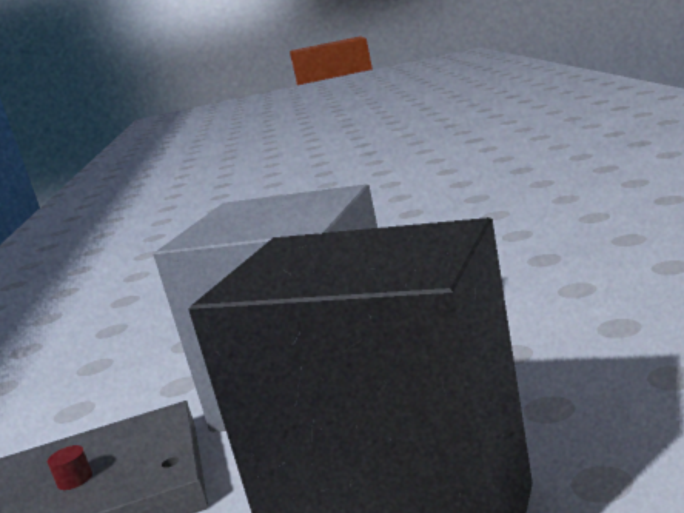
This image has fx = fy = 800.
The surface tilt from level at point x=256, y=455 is 90 deg.
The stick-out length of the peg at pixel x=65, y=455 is 0.011 metres.
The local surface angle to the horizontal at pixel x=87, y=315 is 0 deg.
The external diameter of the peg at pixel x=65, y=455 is 0.013 metres.
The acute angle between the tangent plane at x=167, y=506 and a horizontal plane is 90 deg.
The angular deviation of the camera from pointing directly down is 72 deg.
